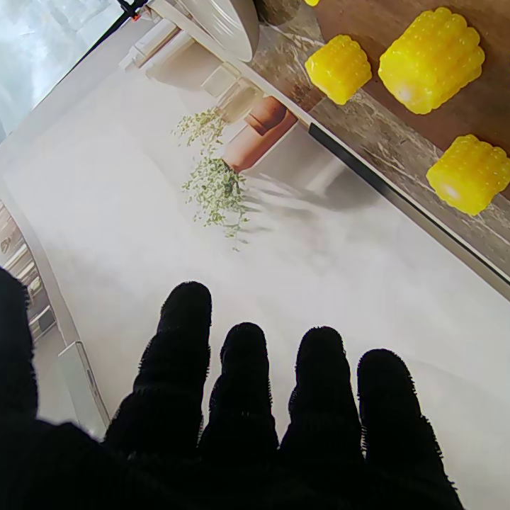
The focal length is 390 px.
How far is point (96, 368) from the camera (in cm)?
82.4
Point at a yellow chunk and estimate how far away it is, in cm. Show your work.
Pixel: (470, 174)
Edges: (445, 151), (495, 194)
Size in the image = sqrt((495 - 445)^2 + (194 - 151)^2) = 66 px
True size ≈ 4.3 cm
Distance = focal length * true size / size in the image = 390 * 4.3 / 66 = 25.4 cm
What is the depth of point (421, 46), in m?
0.20
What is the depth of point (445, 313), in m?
0.55
